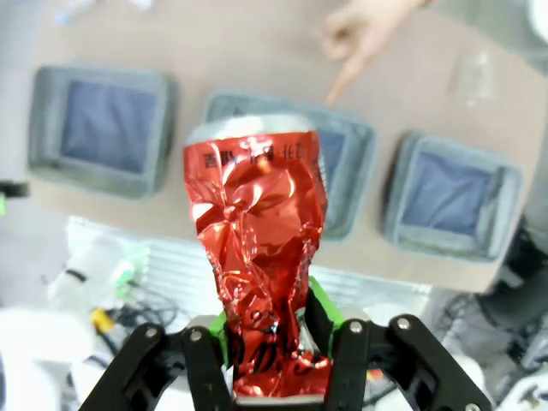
How far is pixel (386, 53) from where the picture was taken? (in m) No need to be exact. Format: JSON
=> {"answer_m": 0.51}
What depth does the camera see pixel (316, 200) at? (in m) No need to be exact. Format: JSON
=> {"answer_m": 0.11}
How far from the camera would you say pixel (232, 341) is? (in m) No need to be exact. Format: JSON
=> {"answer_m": 0.12}
is the camera less than 0.039 metres away from pixel (126, 396)
Format: JSON
=> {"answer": false}
Work out how far pixel (514, 305) is from the camera's viewpoint. (in m) No need to be exact. Format: JSON
=> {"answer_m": 0.97}
how far is it pixel (126, 396) to pixel (316, 200)
(in m) No need to be exact. Format: JSON
=> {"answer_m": 0.09}
